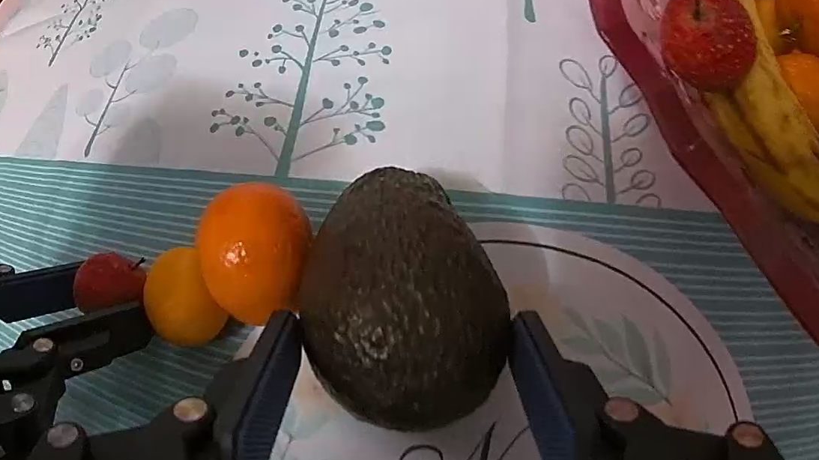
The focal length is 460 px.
**Question:** To make space for a caption beside the dark avocado, away from the red fruit at pixel (x=708, y=37), should the image be padded on the left or right edge?
A. left
B. right
**Answer:** A

**Question:** For someone standing opposite the camera and facing it, is the dark avocado to their right or left of the red fruit at pixel (x=708, y=37)?
A. right
B. left
**Answer:** A

